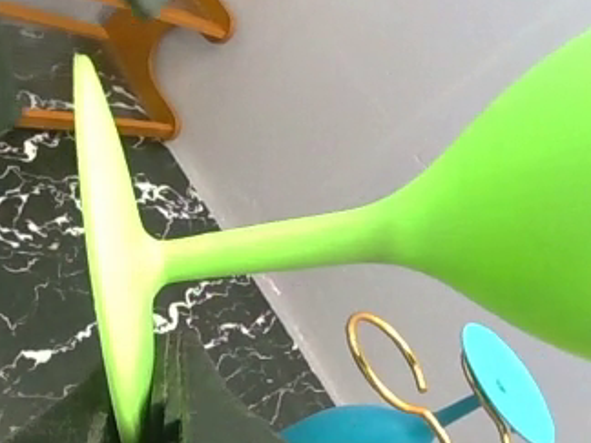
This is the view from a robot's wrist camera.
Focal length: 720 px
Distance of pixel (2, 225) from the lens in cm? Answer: 61.0
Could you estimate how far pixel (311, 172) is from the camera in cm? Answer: 85.5
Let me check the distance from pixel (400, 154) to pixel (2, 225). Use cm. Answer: 42.8
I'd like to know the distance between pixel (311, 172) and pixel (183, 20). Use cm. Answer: 22.4
